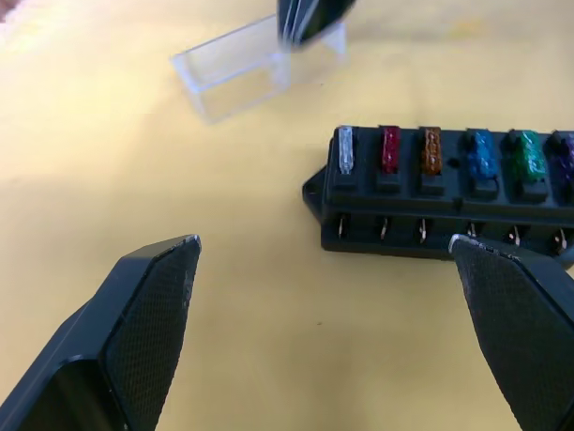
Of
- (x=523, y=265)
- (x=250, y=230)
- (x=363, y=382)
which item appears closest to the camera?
(x=523, y=265)

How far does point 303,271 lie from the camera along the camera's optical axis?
147 millimetres

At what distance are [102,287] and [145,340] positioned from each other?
0.013 m

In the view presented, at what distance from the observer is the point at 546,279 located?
0.068 meters

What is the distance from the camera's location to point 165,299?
7.7 centimetres

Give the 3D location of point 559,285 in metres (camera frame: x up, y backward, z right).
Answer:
(-0.013, -0.067, 0.050)

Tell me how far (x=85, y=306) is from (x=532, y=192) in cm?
13.1

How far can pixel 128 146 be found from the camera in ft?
0.635

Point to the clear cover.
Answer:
(243, 74)

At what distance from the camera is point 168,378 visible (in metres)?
0.077

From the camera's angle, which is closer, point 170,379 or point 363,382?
point 170,379

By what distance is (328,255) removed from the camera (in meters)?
0.151

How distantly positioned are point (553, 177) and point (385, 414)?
98 mm

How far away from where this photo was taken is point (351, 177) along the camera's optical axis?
0.130m

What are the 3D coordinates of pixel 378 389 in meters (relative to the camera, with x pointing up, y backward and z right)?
(-0.055, -0.115, 0.029)

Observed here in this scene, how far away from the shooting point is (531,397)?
68mm

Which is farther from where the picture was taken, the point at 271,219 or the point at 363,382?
the point at 271,219

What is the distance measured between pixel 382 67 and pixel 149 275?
179mm
